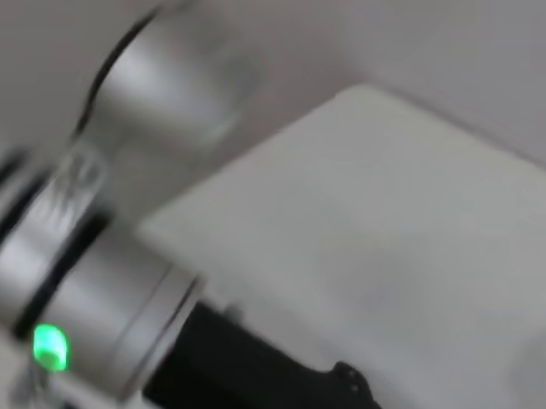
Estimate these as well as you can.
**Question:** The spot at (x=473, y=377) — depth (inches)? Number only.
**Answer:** 19.3

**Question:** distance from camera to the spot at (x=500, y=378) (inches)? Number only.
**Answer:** 18.9

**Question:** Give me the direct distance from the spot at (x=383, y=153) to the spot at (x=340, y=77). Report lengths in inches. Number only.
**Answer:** 4.1

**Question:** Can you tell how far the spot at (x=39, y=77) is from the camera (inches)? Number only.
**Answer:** 41.8

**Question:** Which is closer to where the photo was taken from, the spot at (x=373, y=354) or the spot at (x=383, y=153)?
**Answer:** spot at (x=373, y=354)

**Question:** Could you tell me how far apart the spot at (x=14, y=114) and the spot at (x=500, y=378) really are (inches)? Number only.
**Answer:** 31.3

